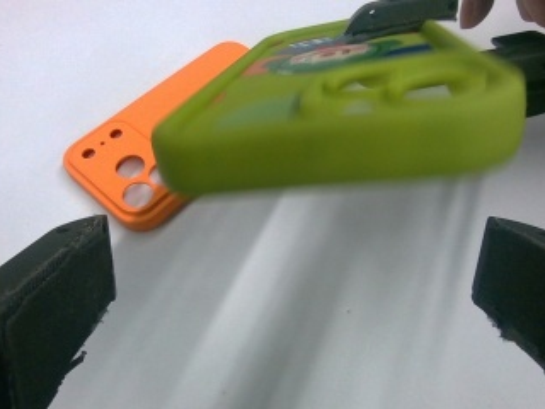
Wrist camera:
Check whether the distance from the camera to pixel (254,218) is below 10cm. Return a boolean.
False
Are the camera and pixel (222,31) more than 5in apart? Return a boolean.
True
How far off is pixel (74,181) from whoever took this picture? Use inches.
8.6in.
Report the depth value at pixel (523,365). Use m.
0.187m.
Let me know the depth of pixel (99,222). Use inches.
3.3in.
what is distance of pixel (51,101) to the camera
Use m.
0.249m.
